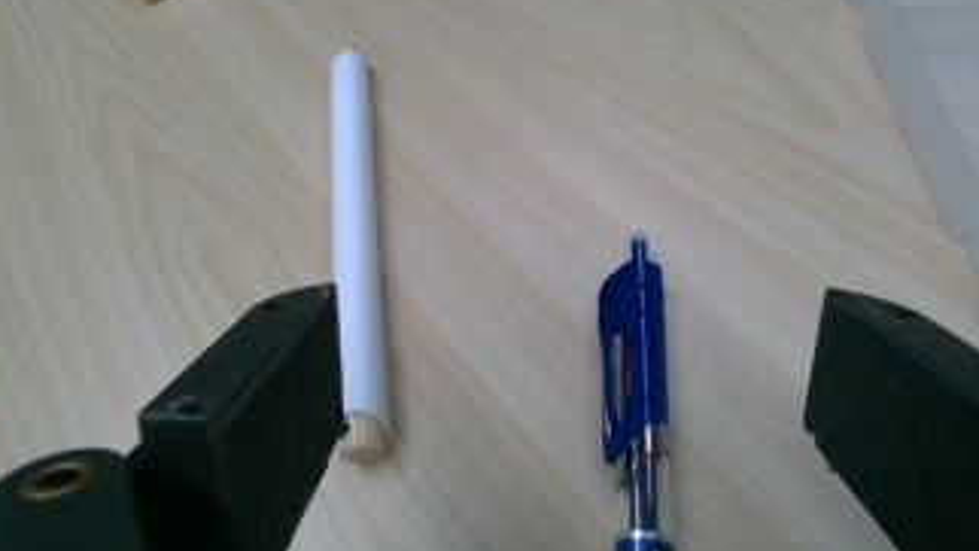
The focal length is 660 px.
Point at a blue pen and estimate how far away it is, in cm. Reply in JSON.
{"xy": [633, 351], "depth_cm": 15.3}
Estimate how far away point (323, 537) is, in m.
0.144
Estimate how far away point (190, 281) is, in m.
0.189
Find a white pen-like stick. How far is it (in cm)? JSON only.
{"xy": [357, 254], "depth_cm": 17.8}
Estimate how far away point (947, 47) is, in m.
0.213
